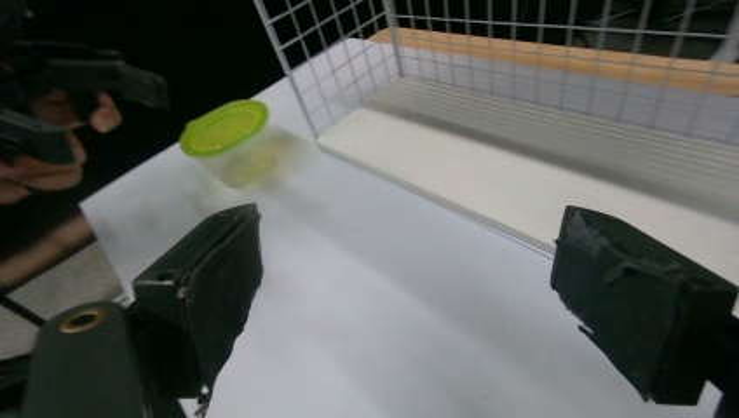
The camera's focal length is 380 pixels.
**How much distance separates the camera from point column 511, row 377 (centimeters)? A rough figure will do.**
23 centimeters

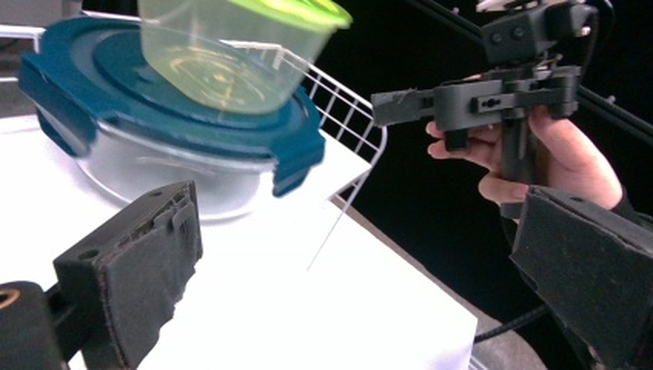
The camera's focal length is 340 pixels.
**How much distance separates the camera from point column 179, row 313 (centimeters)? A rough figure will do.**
34 centimeters

